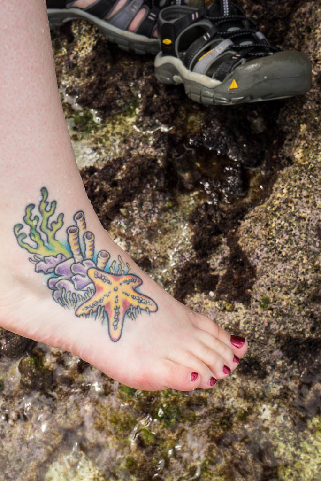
please estimate depth for the sandal sole at pixel (240, 80)
a. 34.9 inches
b. 51.6 inches
c. 23.6 inches
d. 76.4 inches
Answer:
a.
